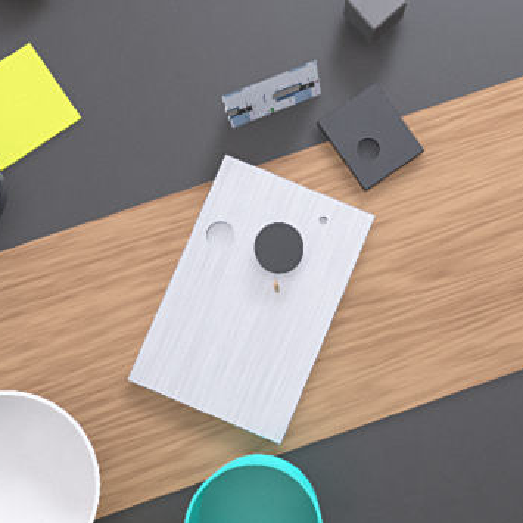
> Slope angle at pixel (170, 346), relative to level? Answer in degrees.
0°
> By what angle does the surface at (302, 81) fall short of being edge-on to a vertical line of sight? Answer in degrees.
16°
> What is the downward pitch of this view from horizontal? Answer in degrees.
82°
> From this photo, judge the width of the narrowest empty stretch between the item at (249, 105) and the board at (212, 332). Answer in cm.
3 centimeters
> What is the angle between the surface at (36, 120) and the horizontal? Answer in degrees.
0°
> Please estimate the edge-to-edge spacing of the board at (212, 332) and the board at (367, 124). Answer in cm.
2 centimeters
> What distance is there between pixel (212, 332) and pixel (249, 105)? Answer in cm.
19 centimeters
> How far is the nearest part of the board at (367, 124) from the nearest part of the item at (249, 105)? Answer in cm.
2 centimeters
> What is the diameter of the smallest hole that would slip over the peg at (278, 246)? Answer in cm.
4 centimeters
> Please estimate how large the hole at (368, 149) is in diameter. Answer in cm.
2 centimeters
